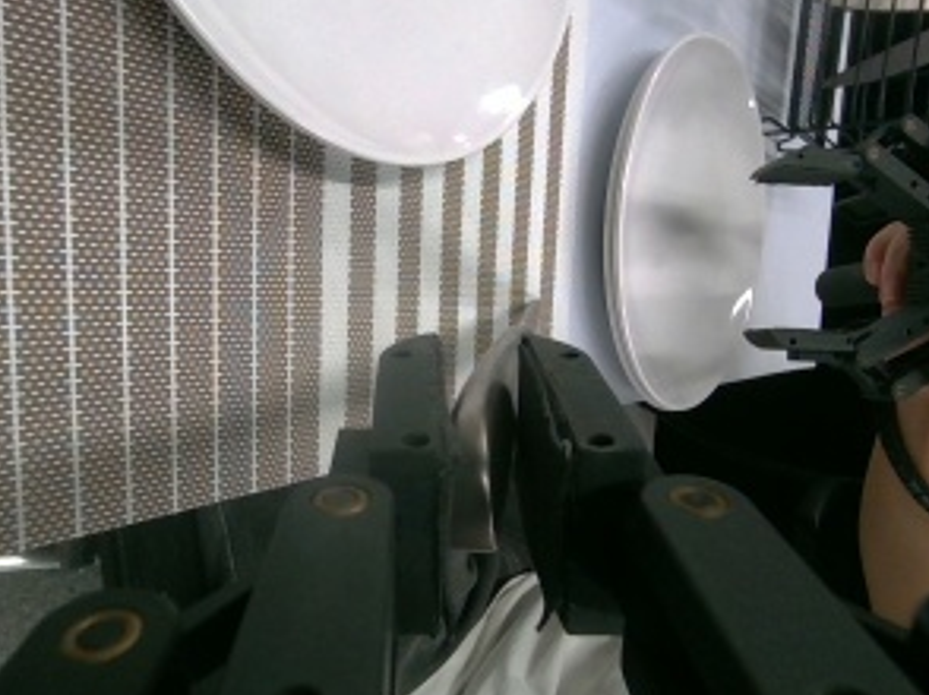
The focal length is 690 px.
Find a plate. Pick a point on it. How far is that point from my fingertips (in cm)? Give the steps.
Where the fingertips would meet: at (472, 396), depth: about 11.4 cm
Plate: at (687, 206), depth: about 40.1 cm
Ahead = object depth - fingertip depth = 40.1 - 11.4 = 28.7 cm
Right of the fingertips: about 15.1 cm
Down from the fingertips: about -9.2 cm
Distance = sqrt(ahead^2 + right^2 + down^2) = sqrt(28.7^2 + 15.1^2 + (-9.2)^2) = 33.7 cm
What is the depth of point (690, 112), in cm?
37.9
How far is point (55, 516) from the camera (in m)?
0.164
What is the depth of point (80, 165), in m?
0.159
